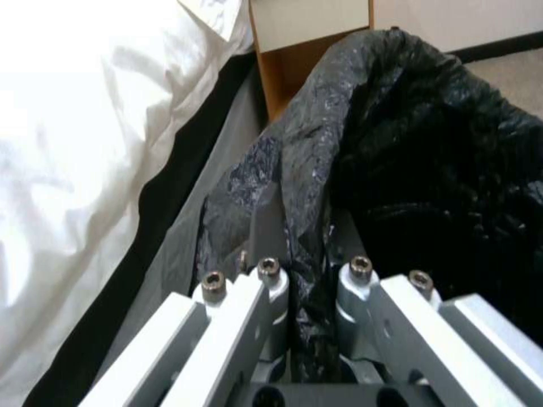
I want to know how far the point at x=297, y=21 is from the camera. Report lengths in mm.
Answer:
About 888 millimeters
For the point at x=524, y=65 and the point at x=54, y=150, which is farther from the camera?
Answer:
The point at x=524, y=65
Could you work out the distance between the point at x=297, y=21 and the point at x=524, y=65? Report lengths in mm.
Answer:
About 894 millimeters
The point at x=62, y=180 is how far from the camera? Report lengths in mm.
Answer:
About 314 millimeters
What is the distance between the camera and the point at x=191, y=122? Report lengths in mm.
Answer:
About 703 millimeters
